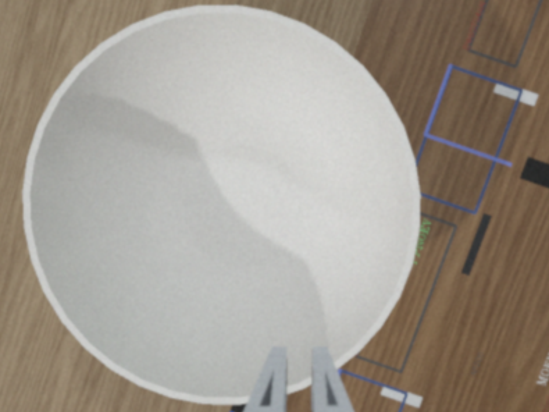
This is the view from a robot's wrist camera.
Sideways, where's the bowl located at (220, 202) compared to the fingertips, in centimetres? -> Left: 4.5 centimetres
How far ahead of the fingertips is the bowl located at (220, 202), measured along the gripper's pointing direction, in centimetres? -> 11.0 centimetres
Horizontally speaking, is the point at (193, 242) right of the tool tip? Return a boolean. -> False
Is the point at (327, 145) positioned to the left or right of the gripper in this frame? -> Right
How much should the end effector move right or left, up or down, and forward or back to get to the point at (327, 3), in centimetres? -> Right: 1.5 centimetres, up: 9.3 centimetres, forward: 15.6 centimetres
